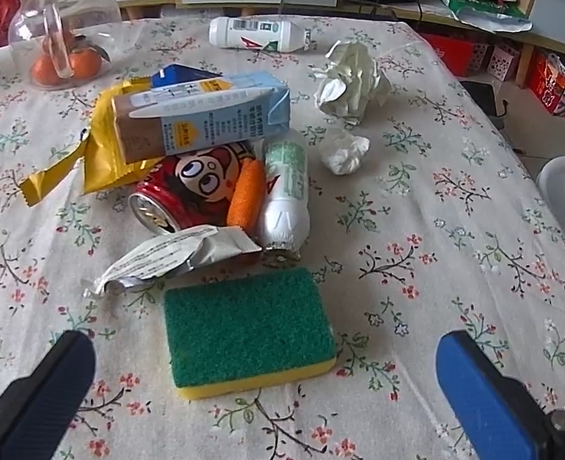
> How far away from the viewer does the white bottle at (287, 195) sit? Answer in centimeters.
Approximately 26.6 cm.
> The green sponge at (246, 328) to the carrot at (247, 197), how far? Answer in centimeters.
Approximately 8.7 cm.
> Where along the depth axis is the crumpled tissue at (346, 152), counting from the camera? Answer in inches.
Approximately 12.7 in.
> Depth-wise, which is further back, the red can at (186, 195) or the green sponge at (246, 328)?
The red can.
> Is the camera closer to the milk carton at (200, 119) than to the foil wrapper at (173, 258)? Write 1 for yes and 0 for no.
0
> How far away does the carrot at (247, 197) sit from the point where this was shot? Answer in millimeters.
Approximately 258 mm.
